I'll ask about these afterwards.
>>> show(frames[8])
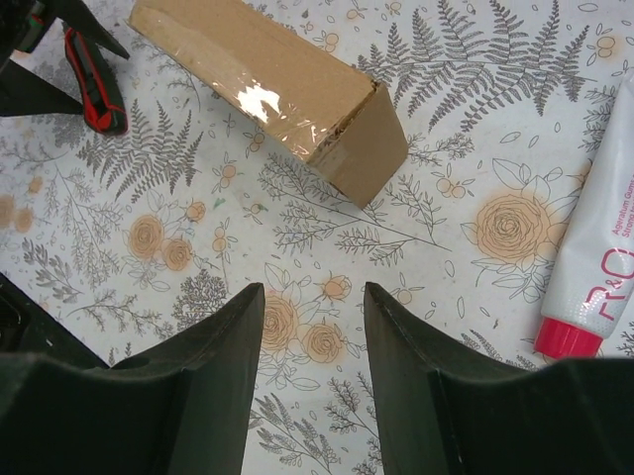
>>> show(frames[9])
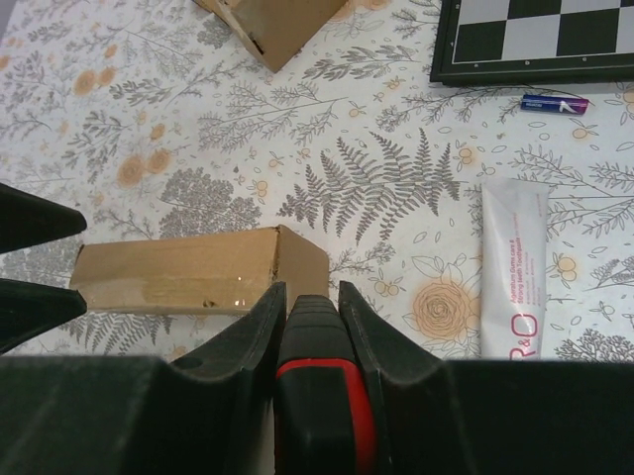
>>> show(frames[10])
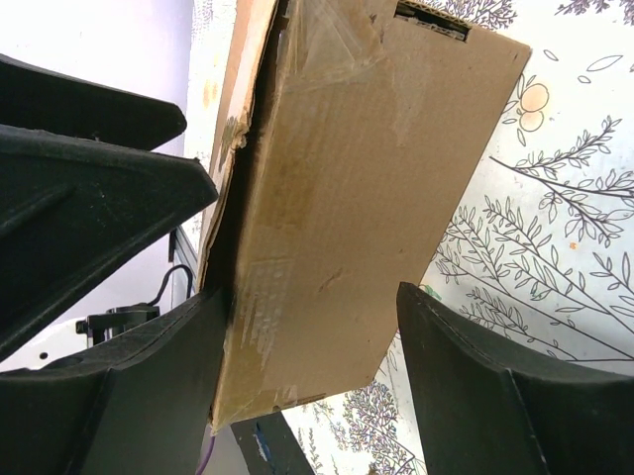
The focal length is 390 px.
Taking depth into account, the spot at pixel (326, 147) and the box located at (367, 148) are 0.015 meters apart.
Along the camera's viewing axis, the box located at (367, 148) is 0.125 meters out.
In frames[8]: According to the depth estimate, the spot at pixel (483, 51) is 0.258 meters from the camera.
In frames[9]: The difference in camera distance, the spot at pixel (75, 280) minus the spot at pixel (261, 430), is 0.216 meters.
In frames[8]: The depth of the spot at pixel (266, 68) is 0.203 meters.
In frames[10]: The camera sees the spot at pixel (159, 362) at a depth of 0.083 meters.
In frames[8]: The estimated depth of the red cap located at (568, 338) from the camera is 0.192 meters.
